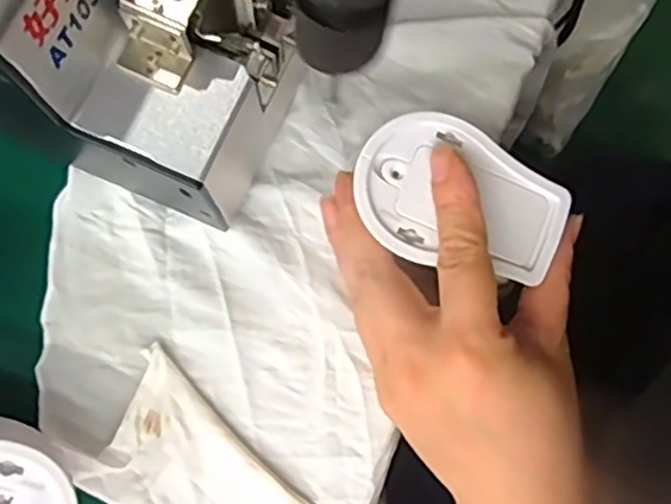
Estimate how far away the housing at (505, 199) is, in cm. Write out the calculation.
Opposite edges: (355, 162), (563, 231)
True size ≈ 9.1 cm
Size in the image = √((563 - 355)² + (231 - 162)²) = 219 px
Focal length ≈ 720 px
Distance = focal length · true size / size in the image = 720 · 9.1 / 219 = 29.9 cm
